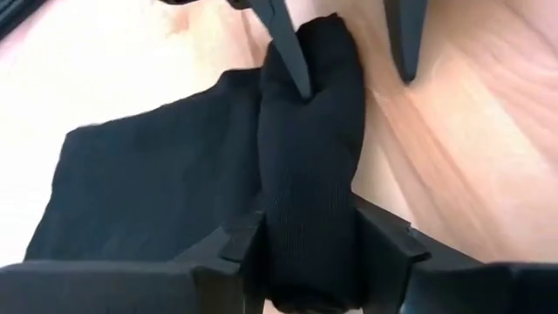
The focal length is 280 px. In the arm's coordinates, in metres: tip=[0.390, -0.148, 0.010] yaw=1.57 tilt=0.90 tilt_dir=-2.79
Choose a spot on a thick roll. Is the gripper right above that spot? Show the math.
Thick roll: pixel (310, 166)
Spot straight below the gripper: (307, 210)
Offset right in the picture ≈ 0.006 m
Offset up in the picture ≈ 0.012 m
Picture right, in the arm's axes = (cos(yaw), sin(yaw)) = (cos(1.57), sin(1.57)) = (0.001, 1.000)
Picture up, in the arm's axes = (-sin(yaw), cos(yaw)) = (-1.000, 0.001)
Move = offset right * picture right + offset up * picture up = 0.006 * (0.001, 1.000) + 0.012 * (-1.000, 0.001) = (-0.012, 0.006) m
New position = tip + move = (0.390, -0.148) + (-0.012, 0.006) = (0.378, -0.142) m
Length of the move = sqrt((-0.012)^2 + 0.006^2) = 0.013 m
Lined up (within 0.02 m)? 0.013 < 0.02, so yes
